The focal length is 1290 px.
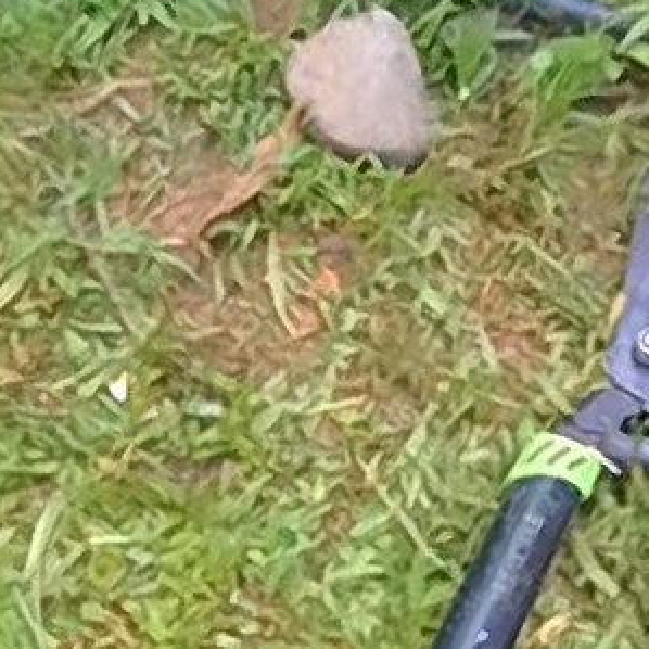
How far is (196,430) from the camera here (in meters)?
0.635

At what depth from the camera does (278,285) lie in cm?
68.1

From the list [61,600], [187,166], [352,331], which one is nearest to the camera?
[61,600]

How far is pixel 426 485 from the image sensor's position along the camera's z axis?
0.609 meters

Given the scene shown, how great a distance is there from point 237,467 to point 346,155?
0.192m

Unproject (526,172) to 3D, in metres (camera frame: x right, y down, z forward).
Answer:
(0.110, -0.083, 0.700)

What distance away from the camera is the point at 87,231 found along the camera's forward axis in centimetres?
69.2

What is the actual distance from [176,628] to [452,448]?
0.154m

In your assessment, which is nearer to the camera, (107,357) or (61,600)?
(61,600)

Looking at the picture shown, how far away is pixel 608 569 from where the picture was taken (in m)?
0.580

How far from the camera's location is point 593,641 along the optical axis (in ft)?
1.855

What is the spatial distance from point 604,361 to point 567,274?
58 millimetres

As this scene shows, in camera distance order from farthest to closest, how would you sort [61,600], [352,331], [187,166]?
[187,166]
[352,331]
[61,600]

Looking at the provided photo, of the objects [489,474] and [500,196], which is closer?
[489,474]

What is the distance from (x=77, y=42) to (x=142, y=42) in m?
0.040

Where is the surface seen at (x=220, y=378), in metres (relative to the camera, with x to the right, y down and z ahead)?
(-0.052, 0.027, 0.650)

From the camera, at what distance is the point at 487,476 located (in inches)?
24.02

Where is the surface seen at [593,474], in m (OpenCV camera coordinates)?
(0.122, 0.068, 0.581)

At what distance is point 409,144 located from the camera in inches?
27.77

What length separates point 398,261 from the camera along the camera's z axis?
0.679 m

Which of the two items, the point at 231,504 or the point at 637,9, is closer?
the point at 231,504

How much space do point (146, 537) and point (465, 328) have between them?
0.191 m

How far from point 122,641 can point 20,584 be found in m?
0.056
